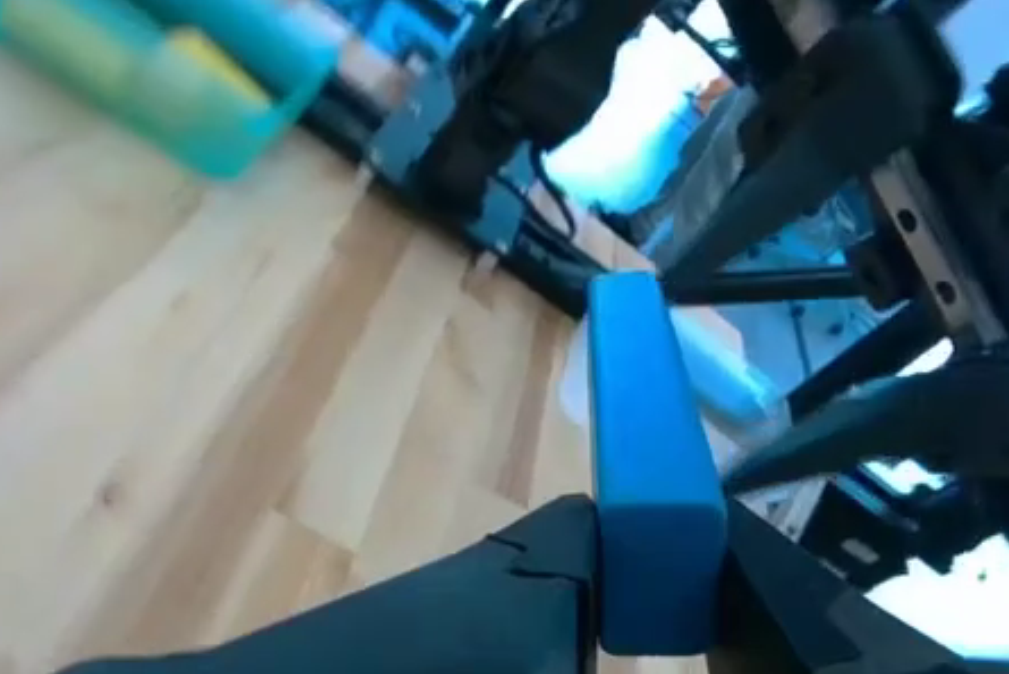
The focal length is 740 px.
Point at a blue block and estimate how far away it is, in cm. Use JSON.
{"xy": [658, 486], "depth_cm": 8.6}
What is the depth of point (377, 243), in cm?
49.6
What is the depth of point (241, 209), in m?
0.433
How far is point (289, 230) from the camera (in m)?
0.448
